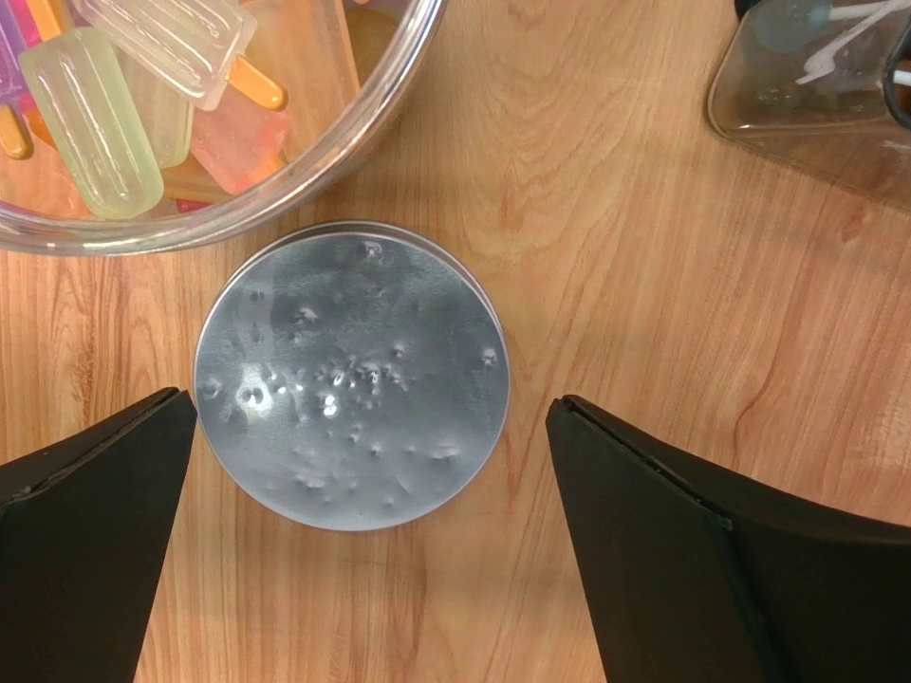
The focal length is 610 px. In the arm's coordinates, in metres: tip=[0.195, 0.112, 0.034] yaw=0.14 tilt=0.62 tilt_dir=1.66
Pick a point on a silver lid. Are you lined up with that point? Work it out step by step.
Silver lid: at (352, 378)
Spot straight below the gripper: (368, 404)
Offset right in the image ≈ -0.004 m
Offset up in the image ≈ 0.007 m
Image right, in the arm's axes = (cos(yaw), sin(yaw)) = (cos(0.14), sin(0.14)) = (0.990, 0.140)
Image up, in the arm's axes = (-sin(yaw), cos(yaw)) = (-0.140, 0.990)
Move = offset right · image right + offset up · image up = -0.004 · (0.990, 0.140) + 0.007 · (-0.140, 0.990) = (-0.005, 0.006) m
New position = tip + move = (0.195, 0.112) + (-0.005, 0.006) = (0.190, 0.118) m
Length of the move = √((-0.005)² + 0.006²) = 0.008 m
Lined up (within 0.02 m)? 0.008 < 0.02, so yes
